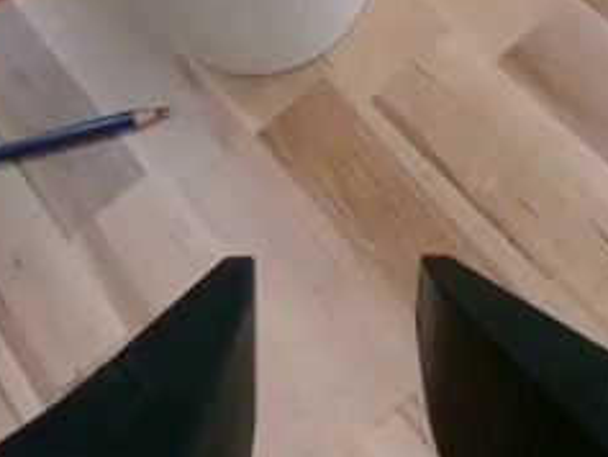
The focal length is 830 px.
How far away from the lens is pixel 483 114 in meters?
0.33

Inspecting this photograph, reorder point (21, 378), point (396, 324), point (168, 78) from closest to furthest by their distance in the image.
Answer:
point (396, 324) < point (21, 378) < point (168, 78)

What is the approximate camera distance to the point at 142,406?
0.07 meters

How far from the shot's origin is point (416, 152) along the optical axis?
12.92 inches

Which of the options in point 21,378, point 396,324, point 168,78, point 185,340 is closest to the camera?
point 185,340

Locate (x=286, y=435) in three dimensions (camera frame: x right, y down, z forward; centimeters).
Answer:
(-0.7, 7.4, 30.8)

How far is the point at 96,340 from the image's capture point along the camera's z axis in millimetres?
333

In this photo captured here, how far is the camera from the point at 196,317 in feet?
0.28

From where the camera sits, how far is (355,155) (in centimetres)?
33.3

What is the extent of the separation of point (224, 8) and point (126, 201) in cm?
10.6

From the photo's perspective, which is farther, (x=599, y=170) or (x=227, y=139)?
(x=227, y=139)

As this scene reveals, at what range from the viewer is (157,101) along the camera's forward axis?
0.36 meters

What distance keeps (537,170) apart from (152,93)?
165 millimetres

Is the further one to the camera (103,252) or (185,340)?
(103,252)

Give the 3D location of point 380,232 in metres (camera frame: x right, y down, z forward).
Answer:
(0.029, 0.001, 0.322)

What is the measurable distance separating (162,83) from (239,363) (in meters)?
0.29

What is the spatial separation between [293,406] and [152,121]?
0.14 meters

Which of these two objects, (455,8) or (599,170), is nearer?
(599,170)

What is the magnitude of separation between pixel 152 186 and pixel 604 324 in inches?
7.17

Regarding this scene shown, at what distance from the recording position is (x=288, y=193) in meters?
0.33

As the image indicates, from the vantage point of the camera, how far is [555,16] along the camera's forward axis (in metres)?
0.33

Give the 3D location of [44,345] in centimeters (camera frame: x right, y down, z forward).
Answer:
(-10.5, 4.7, 33.6)

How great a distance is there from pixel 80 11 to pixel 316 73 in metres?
0.12
